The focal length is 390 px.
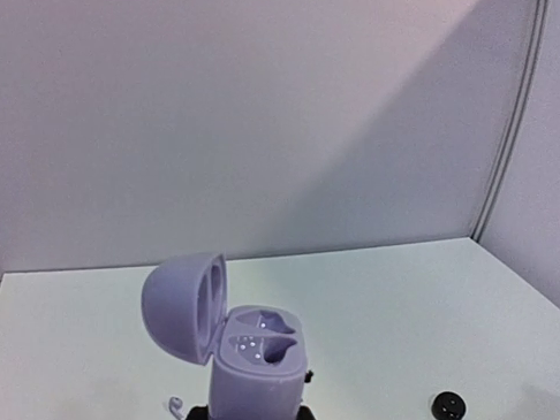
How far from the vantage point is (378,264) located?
0.80m

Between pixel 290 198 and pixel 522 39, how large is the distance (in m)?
0.72

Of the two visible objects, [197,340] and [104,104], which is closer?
[197,340]

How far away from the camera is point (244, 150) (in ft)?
2.09

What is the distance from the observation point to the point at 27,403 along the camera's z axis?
0.36m

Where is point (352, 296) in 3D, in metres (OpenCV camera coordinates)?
(0.129, 0.152, 0.678)

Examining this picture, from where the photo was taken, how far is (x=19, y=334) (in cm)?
44.5

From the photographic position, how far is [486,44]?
0.75m

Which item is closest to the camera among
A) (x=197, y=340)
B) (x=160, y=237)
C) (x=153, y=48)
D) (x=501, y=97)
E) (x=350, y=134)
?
(x=197, y=340)

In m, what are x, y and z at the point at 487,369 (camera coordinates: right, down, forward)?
(0.345, 0.256, 0.547)

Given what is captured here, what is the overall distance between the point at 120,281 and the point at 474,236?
92.9cm

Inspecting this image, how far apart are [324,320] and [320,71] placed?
40.6 centimetres

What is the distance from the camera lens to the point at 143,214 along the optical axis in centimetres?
61.3

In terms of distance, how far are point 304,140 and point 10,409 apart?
602 millimetres

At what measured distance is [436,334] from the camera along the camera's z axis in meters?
0.61

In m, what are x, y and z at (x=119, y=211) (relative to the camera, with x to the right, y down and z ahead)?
(-0.256, 0.001, 0.592)

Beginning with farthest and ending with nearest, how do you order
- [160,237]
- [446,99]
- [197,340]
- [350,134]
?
[446,99] → [350,134] → [160,237] → [197,340]

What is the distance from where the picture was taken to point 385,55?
664mm

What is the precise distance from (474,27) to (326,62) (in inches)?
15.10

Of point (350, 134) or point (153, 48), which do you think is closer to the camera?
point (153, 48)

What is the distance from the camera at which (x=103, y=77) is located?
492mm

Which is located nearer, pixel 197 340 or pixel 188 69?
pixel 197 340

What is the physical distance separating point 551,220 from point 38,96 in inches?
42.87
